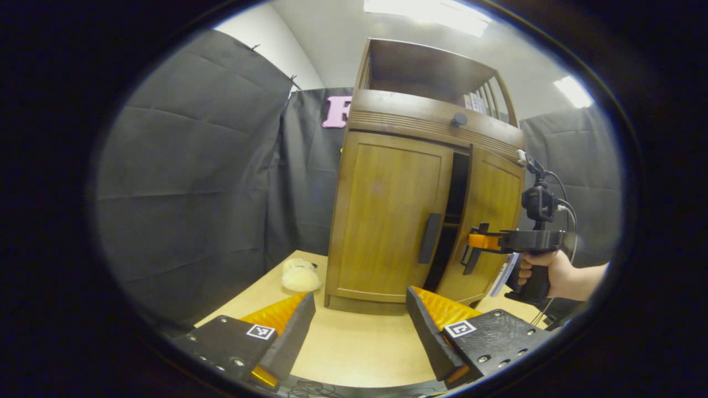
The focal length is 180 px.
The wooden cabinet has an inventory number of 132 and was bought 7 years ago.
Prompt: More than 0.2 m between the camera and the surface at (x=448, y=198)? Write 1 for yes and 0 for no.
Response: 1

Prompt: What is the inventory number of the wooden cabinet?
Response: 132

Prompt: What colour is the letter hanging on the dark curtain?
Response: Pink

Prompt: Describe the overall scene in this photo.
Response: A wooden cabinet with two doors stands on a light-coloured table, surrounded by dark curtains. Two gripper jaws reach in from the bottom of the view, and a small fluffy object sits beside the cabinet. On the right, a hand holds another gripper device up to one of the cabinet's doors.

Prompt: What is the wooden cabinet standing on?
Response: A light-coloured table

